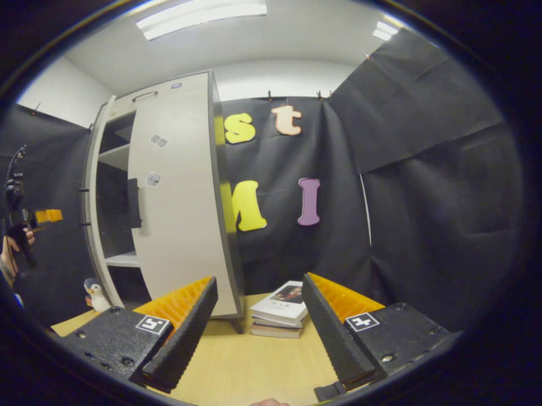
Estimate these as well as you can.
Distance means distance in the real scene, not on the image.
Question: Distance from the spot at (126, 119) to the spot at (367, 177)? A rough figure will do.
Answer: 122 centimeters.

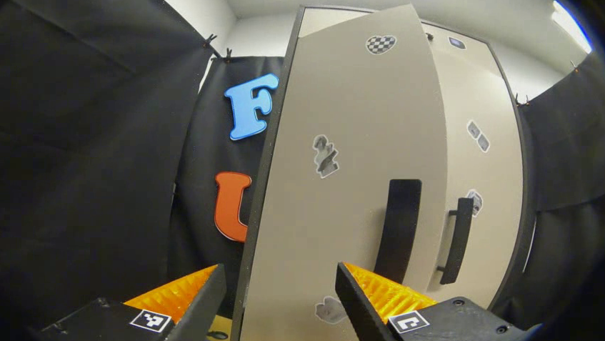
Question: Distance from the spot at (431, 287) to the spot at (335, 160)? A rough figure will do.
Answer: 27 centimeters.

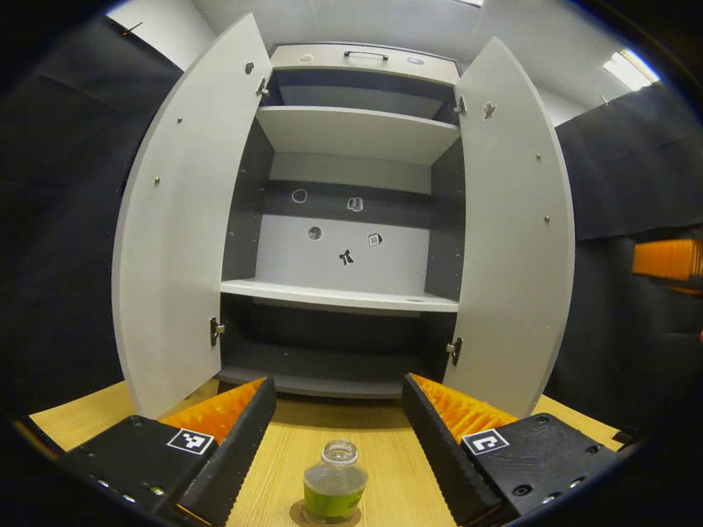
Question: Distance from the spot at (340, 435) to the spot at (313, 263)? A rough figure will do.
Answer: 49 centimeters.

